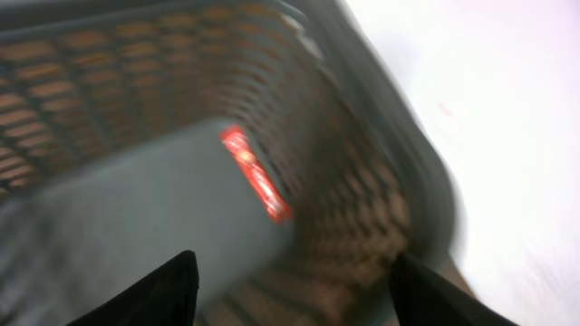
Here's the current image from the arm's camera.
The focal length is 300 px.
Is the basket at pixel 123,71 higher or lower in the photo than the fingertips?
higher
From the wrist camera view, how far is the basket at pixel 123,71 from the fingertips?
9.4 inches
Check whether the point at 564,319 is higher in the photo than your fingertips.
no
